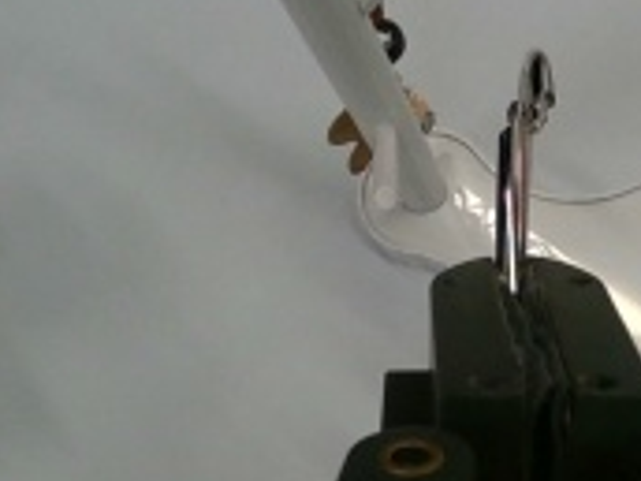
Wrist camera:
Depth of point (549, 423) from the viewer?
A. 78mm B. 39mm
A. 78mm
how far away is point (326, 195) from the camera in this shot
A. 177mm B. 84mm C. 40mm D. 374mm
D. 374mm
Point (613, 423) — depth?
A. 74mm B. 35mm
A. 74mm
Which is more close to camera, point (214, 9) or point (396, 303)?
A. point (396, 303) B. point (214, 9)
A. point (396, 303)
